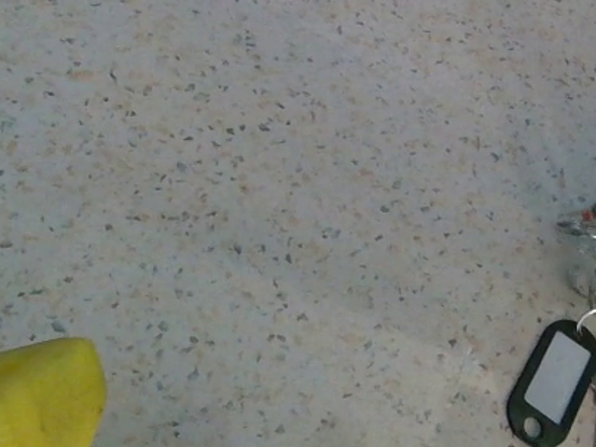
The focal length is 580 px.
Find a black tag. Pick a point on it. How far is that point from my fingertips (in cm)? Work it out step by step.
Where the fingertips would meet: at (383, 370), depth: about 9.3 cm
Black tag: at (545, 400), depth: about 19.9 cm
Forward = object depth - fingertip depth = 19.9 - 9.3 = 10.6 cm
Right of the fingertips: about 5.8 cm
Down from the fingertips: about 5.0 cm
Straight-line distance = sqrt(forward^2 + right^2 + down^2) = sqrt(10.6^2 + 5.8^2 + 5.0^2) = 13.1 cm
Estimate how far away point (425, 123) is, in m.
0.234
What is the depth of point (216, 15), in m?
0.226
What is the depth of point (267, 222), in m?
0.197
